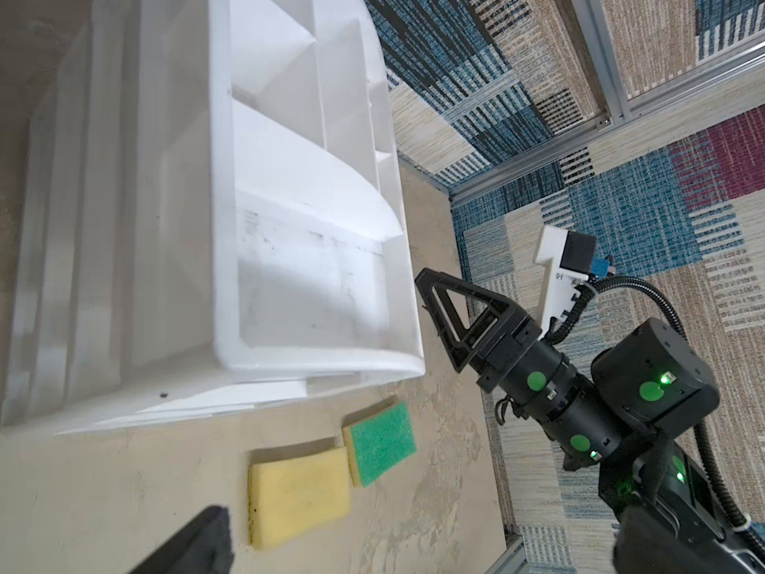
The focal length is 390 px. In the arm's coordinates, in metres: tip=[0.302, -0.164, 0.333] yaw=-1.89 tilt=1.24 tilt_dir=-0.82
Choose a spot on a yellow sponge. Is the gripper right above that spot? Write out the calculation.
Yellow sponge: pixel (300, 490)
Going straight down, the gripper lands at: (32, 536)
Offset right in the picture ≈ 0.192 m
Offset up in the picture ≈ 0.039 m
Picture right, in the arm's axes = (cos(yaw), sin(yaw)) = (cos(-1.89), sin(-1.89)) = (-0.314, -0.949)
Picture up, in the arm's axes = (-sin(yaw), cos(yaw)) = (0.949, -0.314)
Move = offset right × picture right + offset up × picture up = 0.192 × (-0.314, -0.949) + 0.039 × (0.949, -0.314) = (-0.023, -0.194) m
New position = tip + move = (0.302, -0.164) + (-0.023, -0.194) = (0.279, -0.358) m
Length of the move = √((-0.023)² + (-0.194)²) = 0.195 m
Lined up (within 0.02 m)? 0.195 ≥ 0.02, so no
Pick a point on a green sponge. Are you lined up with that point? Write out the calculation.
Green sponge: pixel (378, 439)
Going straight down, the gripper lands at: (32, 536)
Offset right in the picture ≈ 0.304 m
Offset up in the picture ≈ 0.106 m
Picture right, in the arm's axes = (cos(yaw), sin(yaw)) = (cos(-1.89), sin(-1.89)) = (-0.314, -0.949)
Picture up, in the arm's axes = (-sin(yaw), cos(yaw)) = (0.949, -0.314)
Move = offset right × picture right + offset up × picture up = 0.304 × (-0.314, -0.949) + 0.106 × (0.949, -0.314) = (0.005, -0.322) m
New position = tip + move = (0.302, -0.164) + (0.005, -0.322) = (0.307, -0.486) m
Length of the move = √(0.005² + (-0.322)²) = 0.322 m
Lined up (within 0.02 m)? 0.322 ≥ 0.02, so no
